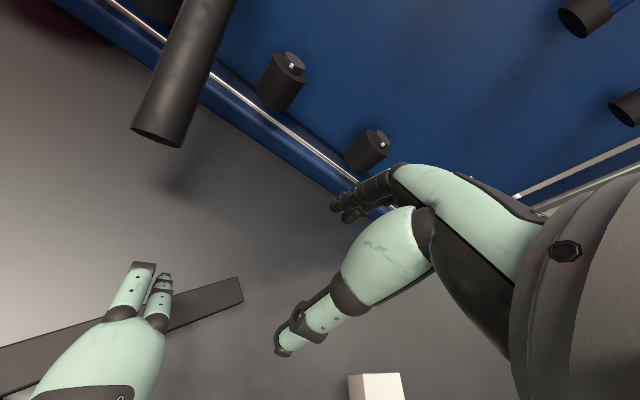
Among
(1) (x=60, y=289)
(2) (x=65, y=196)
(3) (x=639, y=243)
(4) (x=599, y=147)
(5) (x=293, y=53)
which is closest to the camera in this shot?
(3) (x=639, y=243)

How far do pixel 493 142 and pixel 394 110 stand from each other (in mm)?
231

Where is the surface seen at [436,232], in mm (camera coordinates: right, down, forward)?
(34, 9, 67)

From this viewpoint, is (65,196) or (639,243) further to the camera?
(65,196)

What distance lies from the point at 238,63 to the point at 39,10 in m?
0.293

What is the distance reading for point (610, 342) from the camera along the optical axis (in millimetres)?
27

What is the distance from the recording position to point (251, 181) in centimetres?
44.3

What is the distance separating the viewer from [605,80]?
40.1 cm

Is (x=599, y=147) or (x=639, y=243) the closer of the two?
(x=639, y=243)

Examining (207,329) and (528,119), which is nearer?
(207,329)

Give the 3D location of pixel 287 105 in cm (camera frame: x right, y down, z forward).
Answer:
(-6.2, -17.9, 43.9)

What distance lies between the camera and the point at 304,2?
387 mm

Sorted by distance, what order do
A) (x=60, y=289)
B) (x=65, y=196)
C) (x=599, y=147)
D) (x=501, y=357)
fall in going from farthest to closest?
(x=501, y=357), (x=599, y=147), (x=65, y=196), (x=60, y=289)

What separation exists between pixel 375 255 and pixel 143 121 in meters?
0.273

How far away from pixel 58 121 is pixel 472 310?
46.2 centimetres

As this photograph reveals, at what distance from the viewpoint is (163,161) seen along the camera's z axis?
0.356 meters

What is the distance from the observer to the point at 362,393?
328mm

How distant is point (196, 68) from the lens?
259 mm

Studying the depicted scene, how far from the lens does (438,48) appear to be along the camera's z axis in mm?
404

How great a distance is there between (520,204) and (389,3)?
0.449 m

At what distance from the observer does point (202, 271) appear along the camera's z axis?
310 mm

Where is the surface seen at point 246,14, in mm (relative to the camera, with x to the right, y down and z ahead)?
(-130, -329, 410)

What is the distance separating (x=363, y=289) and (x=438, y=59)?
0.480 meters
